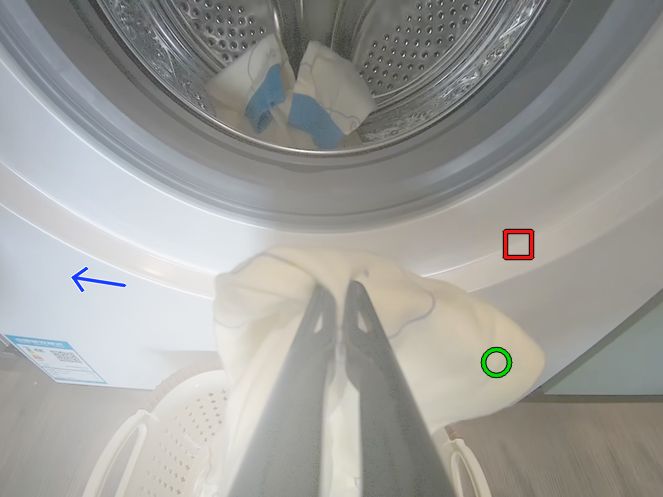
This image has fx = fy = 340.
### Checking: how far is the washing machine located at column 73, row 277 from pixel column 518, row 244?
approximately 34.2 cm

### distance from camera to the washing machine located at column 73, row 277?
approximately 26.4 cm

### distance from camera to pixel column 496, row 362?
approximately 12.7 cm

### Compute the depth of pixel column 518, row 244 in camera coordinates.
approximately 24.2 cm

